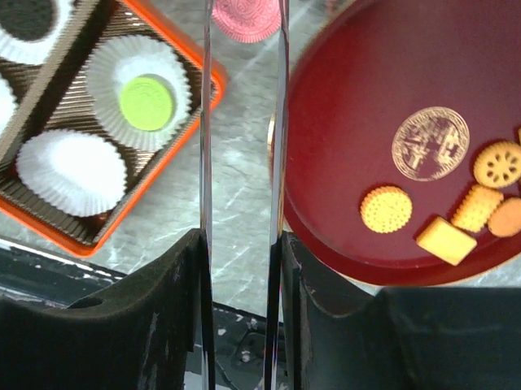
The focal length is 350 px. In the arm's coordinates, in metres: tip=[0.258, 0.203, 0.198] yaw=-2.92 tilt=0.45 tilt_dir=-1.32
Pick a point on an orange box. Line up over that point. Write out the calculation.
Orange box: pixel (184, 39)
Going straight down, the gripper lands at: (256, 129)
Error right in the picture ≈ -0.050 m
Error up in the picture ≈ 0.076 m
Picture right, in the arm's axes = (cos(yaw), sin(yaw)) = (cos(-2.92), sin(-2.92)) = (-0.976, -0.220)
Picture up, in the arm's axes = (-sin(yaw), cos(yaw)) = (0.220, -0.976)
Move = error right × picture right + error up × picture up = -0.050 × (-0.976, -0.220) + 0.076 × (0.220, -0.976) = (0.066, -0.063) m
Goal = tip + move = (0.258, 0.203) + (0.066, -0.063) = (0.324, 0.140) m
Distance to move = √(0.066² + (-0.063)²) = 0.091 m
Already lined up (within 0.02 m)? 0.091 ≥ 0.02, so no
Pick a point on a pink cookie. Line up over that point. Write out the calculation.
Pink cookie: pixel (247, 16)
Going straight down, the gripper lands at: (256, 129)
Error right in the picture ≈ -0.003 m
Error up in the picture ≈ 0.089 m
Picture right, in the arm's axes = (cos(yaw), sin(yaw)) = (cos(-2.92), sin(-2.92)) = (-0.976, -0.220)
Picture up, in the arm's axes = (-sin(yaw), cos(yaw)) = (0.220, -0.976)
Move = error right × picture right + error up × picture up = -0.003 × (-0.976, -0.220) + 0.089 × (0.220, -0.976) = (0.023, -0.086) m
Goal = tip + move = (0.258, 0.203) + (0.023, -0.086) = (0.281, 0.117) m
Distance to move = √(0.023² + (-0.086)²) = 0.089 m
Already lined up (within 0.02 m)? 0.089 ≥ 0.02, so no
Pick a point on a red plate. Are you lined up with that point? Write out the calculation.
Red plate: pixel (362, 73)
Going straight down, the gripper lands at: (256, 129)
Error right in the picture ≈ 0.091 m
Error up in the picture ≈ 0.048 m
Picture right, in the arm's axes = (cos(yaw), sin(yaw)) = (cos(-2.92), sin(-2.92)) = (-0.976, -0.220)
Picture up, in the arm's axes = (-sin(yaw), cos(yaw)) = (0.220, -0.976)
Move = error right × picture right + error up × picture up = 0.091 × (-0.976, -0.220) + 0.048 × (0.220, -0.976) = (-0.078, -0.067) m
Goal = tip + move = (0.258, 0.203) + (-0.078, -0.067) = (0.180, 0.136) m
Distance to move = √((-0.078)² + (-0.067)²) = 0.103 m
Lined up (within 0.02 m)? 0.103 ≥ 0.02, so no
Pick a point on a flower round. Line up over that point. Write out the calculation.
Flower round: pixel (499, 165)
Going straight down, the gripper lands at: (256, 129)
Error right in the picture ≈ 0.227 m
Error up in the picture ≈ -0.032 m
Picture right, in the arm's axes = (cos(yaw), sin(yaw)) = (cos(-2.92), sin(-2.92)) = (-0.976, -0.220)
Picture up, in the arm's axes = (-sin(yaw), cos(yaw)) = (0.220, -0.976)
Move = error right × picture right + error up × picture up = 0.227 × (-0.976, -0.220) + (-0.032) × (0.220, -0.976) = (-0.229, -0.019) m
Goal = tip + move = (0.258, 0.203) + (-0.229, -0.019) = (0.029, 0.184) m
Distance to move = √((-0.229)² + (-0.019)²) = 0.230 m
Already lined up (within 0.02 m)? 0.230 ≥ 0.02, so no
